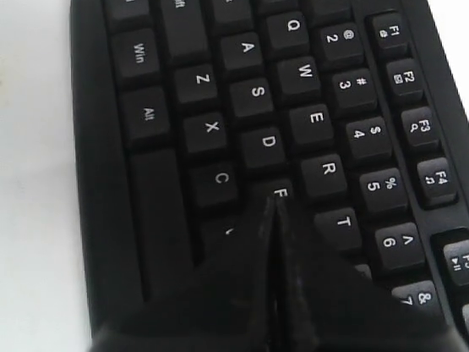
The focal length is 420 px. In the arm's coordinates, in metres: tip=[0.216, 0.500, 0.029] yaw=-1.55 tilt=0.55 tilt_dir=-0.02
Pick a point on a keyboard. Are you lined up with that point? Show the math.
Keyboard: pixel (242, 73)
Going straight down, the gripper lands at: (272, 244)
Gap right in the image ≈ -0.012 m
Gap up in the image ≈ 0.061 m
Image right, in the arm's axes = (cos(yaw), sin(yaw)) = (cos(-1.55), sin(-1.55)) = (0.021, -1.000)
Image up, in the arm's axes = (-sin(yaw), cos(yaw)) = (1.000, 0.021)
Move = gap right × image right + gap up × image up = -0.012 × (0.021, -1.000) + 0.061 × (1.000, 0.021) = (0.061, 0.013) m
New position = tip + move = (0.216, 0.500) + (0.061, 0.013) = (0.277, 0.513) m
Distance to move = √(0.061² + 0.013²) = 0.062 m
Lined up (within 0.02 m)? 0.062 ≥ 0.02, so no
